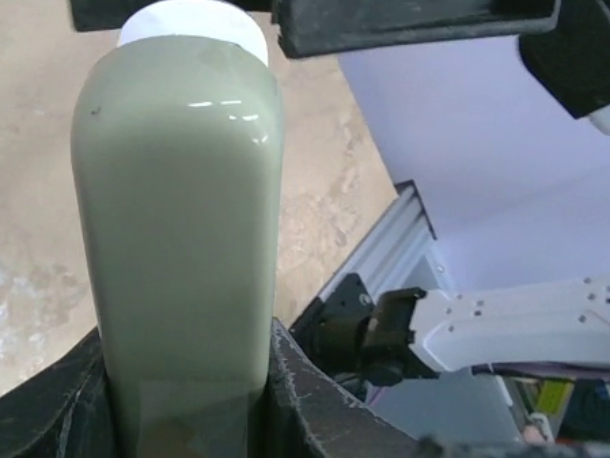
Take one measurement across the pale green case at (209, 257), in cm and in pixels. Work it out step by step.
Physical span: about 2.6 cm
Edge pixels: (87, 257), (276, 257)
Span in the image = 276 - 87 = 189 px
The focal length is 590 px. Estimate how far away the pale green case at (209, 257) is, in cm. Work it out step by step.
Distance from the camera = focal length * physical span / span in the image = 590 * 2.6 / 189 = 8.1 cm
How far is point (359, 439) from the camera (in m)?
0.07
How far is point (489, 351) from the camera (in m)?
0.51
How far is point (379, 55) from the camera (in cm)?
76.1
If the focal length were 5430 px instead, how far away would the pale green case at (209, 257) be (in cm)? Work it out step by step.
Distance from the camera = focal length * physical span / span in the image = 5430 * 2.6 / 189 = 74.7 cm
